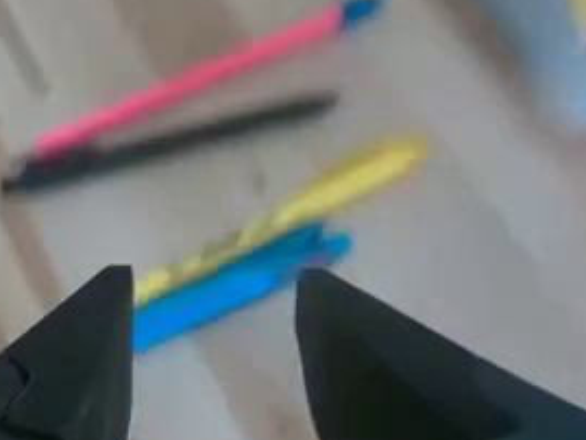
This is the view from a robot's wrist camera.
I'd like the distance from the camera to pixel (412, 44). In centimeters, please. 33.6 cm
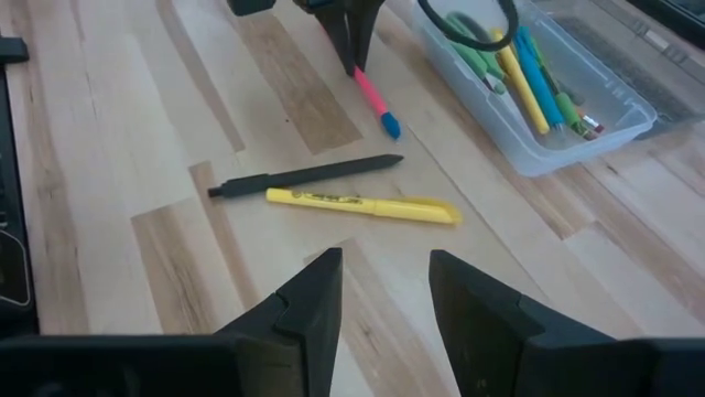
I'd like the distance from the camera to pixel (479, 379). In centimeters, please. 7.4 cm
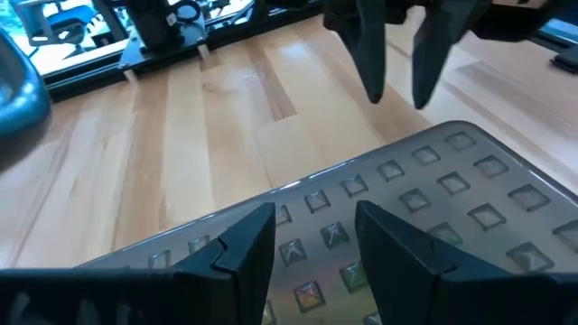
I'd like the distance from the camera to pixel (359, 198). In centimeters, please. 13.6 cm
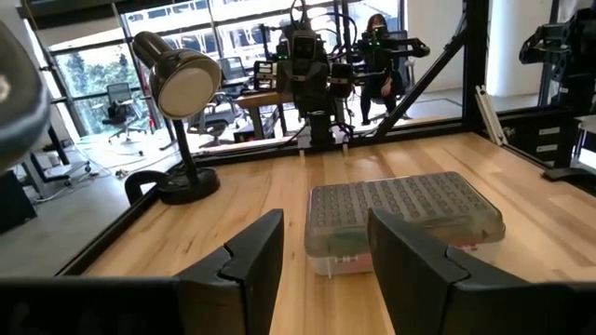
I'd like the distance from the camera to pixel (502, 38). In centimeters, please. 332.6 cm
